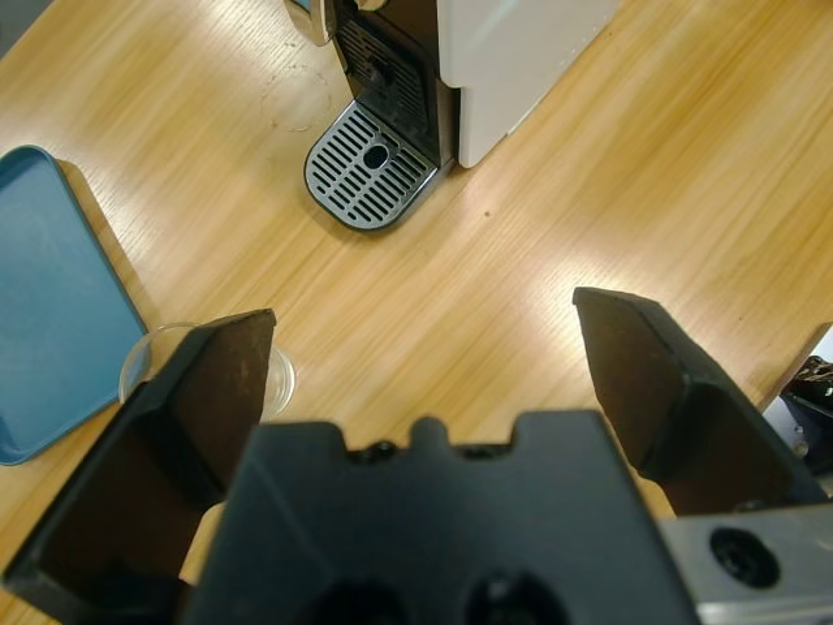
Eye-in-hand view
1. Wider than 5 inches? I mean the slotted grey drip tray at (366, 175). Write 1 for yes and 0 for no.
0
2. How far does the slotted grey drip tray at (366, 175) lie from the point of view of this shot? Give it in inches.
11.1
